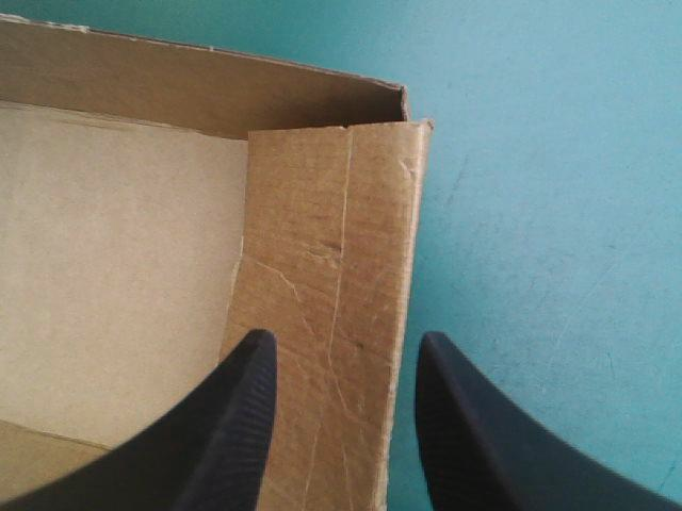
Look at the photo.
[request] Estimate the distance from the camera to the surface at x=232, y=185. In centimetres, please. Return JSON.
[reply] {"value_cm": 28}
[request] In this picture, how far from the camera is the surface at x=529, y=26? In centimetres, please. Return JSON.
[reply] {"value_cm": 26}
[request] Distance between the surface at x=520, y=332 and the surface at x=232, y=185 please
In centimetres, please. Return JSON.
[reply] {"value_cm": 16}
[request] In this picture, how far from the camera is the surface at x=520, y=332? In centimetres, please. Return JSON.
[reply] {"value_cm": 26}
